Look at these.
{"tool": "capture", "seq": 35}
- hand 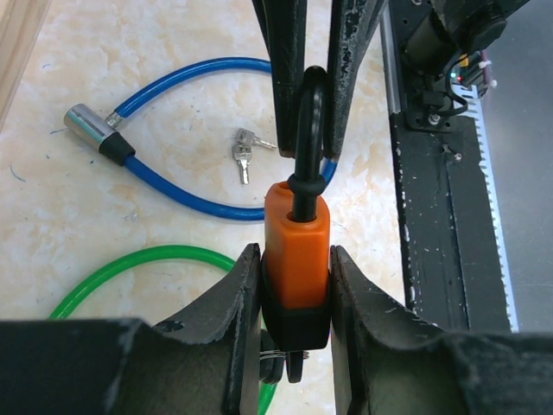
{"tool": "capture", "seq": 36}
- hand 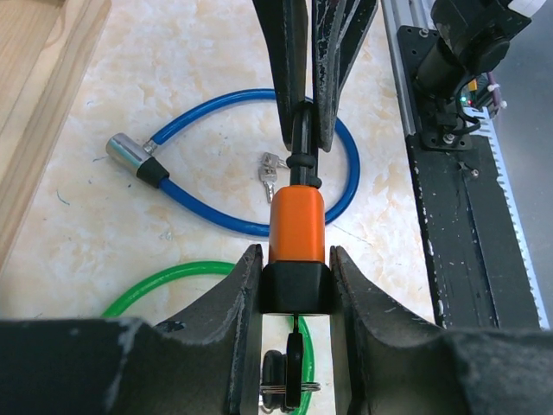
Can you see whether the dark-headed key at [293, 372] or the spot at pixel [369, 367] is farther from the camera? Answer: The dark-headed key at [293, 372] is more distant.
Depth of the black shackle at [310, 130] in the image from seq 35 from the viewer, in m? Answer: 0.098 metres from the camera.
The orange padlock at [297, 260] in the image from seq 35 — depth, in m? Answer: I'd estimate 0.104 metres.
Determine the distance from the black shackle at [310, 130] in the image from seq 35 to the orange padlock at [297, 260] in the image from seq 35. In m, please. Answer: They're about 0.036 metres apart.
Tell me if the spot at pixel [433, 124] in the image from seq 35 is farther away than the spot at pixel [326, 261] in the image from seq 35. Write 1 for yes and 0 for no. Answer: 1
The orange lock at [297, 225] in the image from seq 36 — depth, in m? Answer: The depth is 0.120 metres.
